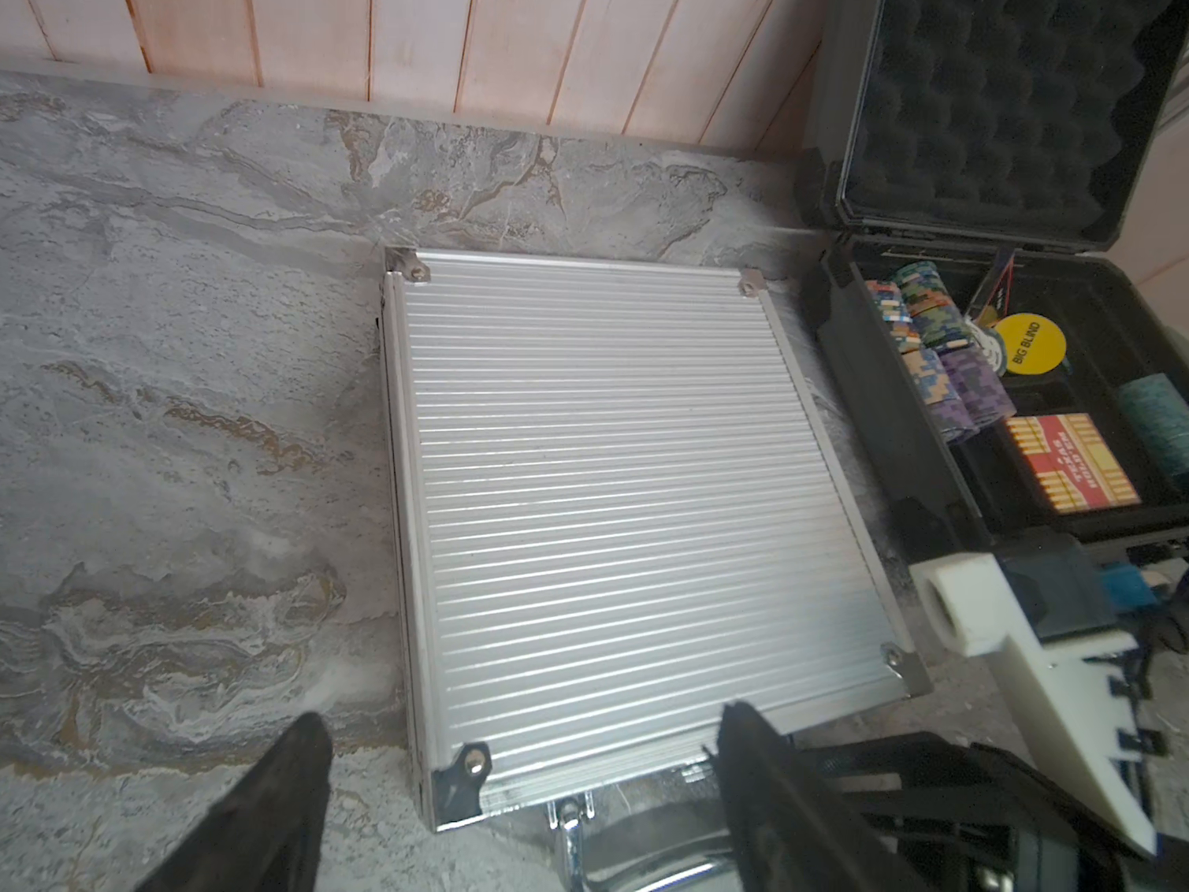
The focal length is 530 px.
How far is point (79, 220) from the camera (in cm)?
26.5
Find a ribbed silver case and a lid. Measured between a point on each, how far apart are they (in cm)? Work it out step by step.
Ribbed silver case: pixel (641, 565), depth ≈ 20.0 cm
Lid: pixel (1030, 42), depth ≈ 37.6 cm
Gap across the image ≈ 43.9 cm
Depth gap = 37.6 - 20.0 = 17.6 cm
Straight-line distance = √(gap across the image² + depth gap²) = √(43.9² + 17.6²) = 47.3 cm
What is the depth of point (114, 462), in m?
0.224
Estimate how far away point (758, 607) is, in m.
0.206
